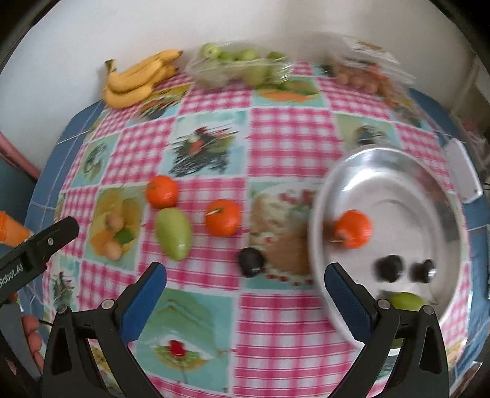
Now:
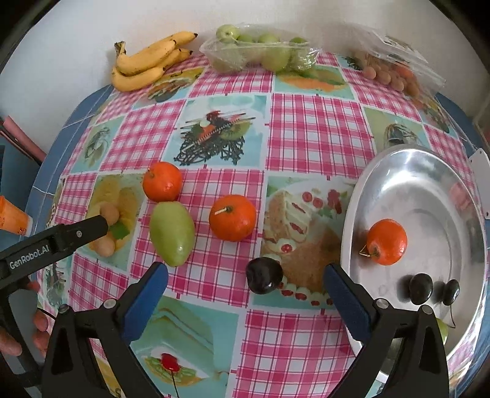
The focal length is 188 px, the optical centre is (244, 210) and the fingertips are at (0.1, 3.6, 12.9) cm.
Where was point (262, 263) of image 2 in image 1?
[249, 253]
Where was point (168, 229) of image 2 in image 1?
[169, 231]
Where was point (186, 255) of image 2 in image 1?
[186, 252]
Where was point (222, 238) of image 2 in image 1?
[214, 235]
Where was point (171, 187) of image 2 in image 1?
[170, 196]
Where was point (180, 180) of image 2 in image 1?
[177, 190]
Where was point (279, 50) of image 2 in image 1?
[256, 68]
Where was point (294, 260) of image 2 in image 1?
[276, 249]
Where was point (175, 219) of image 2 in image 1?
[175, 223]
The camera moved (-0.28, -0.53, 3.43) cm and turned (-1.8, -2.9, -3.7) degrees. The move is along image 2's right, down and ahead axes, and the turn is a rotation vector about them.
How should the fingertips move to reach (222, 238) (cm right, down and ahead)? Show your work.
Match in image 1: (214, 235)
Lens distortion: too large to triangulate
Depth by eye ≈ 13.9 cm
Right of the camera = (x - centre x) · depth / focal length = (222 - 244) · 13.9 / 188 = -1.6 cm
Down from the camera = (y - centre y) · depth / focal length = (238 - 210) · 13.9 / 188 = 2.1 cm
Offset = (right, down, depth) - fingertips = (-1.6, 2.1, 13.9) - (0.1, 3.6, 12.9) = (-1.7, -1.5, 1.0) cm
Between the fingers? maybe
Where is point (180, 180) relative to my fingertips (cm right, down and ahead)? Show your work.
Match in image 1: (177, 190)
Lens distortion: small
Corrected for the turn = (177, 190) rotated by (1.8, 2.9, 3.7) degrees = (189, 180)
Parallax in x = 189 - 180 = 9 px, too small to triangulate
Depth by eye ≈ 16.6 cm
Right of the camera ≈ -5.9 cm
Down from the camera ≈ -2.7 cm
Offset = (right, down, depth) - fingertips = (-5.9, -2.7, 16.6) - (0.1, 3.6, 12.9) = (-6.0, -6.3, 3.7) cm
Between the fingers? no
